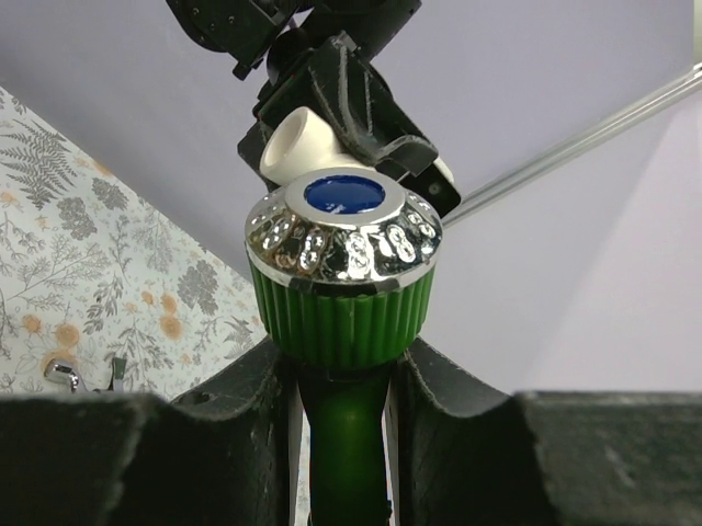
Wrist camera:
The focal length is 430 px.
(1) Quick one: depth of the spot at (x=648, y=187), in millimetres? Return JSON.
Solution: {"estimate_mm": 726}
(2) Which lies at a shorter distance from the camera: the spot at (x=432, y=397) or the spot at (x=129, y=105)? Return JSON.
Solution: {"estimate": "spot at (x=432, y=397)"}
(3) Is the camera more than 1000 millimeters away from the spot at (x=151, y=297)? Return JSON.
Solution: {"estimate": false}
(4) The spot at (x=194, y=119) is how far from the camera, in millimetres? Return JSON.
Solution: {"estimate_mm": 716}
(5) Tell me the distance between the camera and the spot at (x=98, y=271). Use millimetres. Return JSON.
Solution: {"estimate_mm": 575}
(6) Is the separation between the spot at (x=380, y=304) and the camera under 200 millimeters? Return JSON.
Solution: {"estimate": true}
